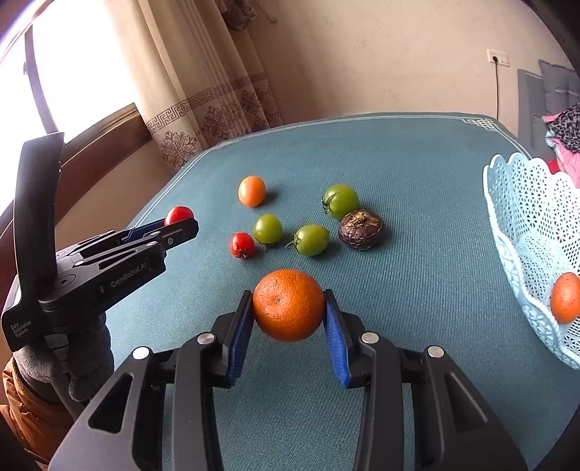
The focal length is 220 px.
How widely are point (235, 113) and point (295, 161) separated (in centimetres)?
73.6

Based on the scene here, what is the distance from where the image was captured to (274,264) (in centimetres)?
21.2

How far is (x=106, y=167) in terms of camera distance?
0.474 metres

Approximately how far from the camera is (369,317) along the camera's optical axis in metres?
0.147

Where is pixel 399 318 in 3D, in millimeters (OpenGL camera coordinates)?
(79, -56, -137)

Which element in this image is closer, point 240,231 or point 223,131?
point 240,231

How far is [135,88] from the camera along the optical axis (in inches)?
18.29

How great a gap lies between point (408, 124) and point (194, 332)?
18.74 inches

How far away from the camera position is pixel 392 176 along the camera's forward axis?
248 mm

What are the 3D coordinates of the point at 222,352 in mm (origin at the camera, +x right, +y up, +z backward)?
(-24, -42, -72)

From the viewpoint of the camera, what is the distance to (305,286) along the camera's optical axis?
0.344 ft

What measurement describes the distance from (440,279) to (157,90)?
808mm

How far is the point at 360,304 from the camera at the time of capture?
15.7cm

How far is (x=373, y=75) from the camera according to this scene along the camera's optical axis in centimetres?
97.7

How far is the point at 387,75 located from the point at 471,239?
1317 mm

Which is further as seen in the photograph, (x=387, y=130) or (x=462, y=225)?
(x=387, y=130)

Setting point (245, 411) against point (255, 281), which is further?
point (255, 281)
